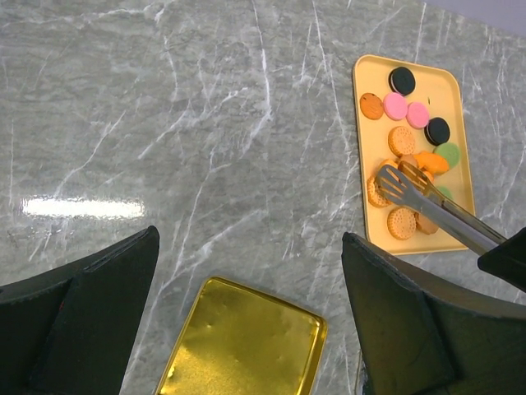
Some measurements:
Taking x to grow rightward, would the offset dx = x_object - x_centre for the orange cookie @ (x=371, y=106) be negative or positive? Positive.
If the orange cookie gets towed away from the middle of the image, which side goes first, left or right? Right.
